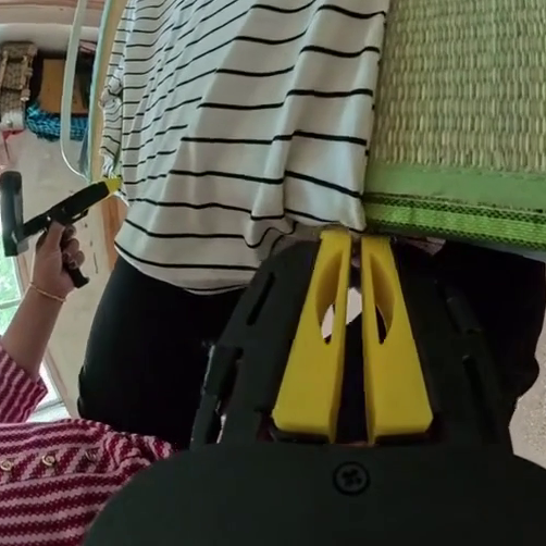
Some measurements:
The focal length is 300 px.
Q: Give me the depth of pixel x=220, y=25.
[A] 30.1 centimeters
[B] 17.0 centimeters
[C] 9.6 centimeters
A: B
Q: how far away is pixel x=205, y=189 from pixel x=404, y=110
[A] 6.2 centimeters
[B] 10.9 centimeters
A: B
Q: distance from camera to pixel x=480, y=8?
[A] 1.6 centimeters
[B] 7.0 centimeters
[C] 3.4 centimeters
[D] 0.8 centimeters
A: B
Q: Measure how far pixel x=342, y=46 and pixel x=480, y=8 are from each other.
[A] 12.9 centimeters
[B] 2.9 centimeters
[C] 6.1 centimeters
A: C
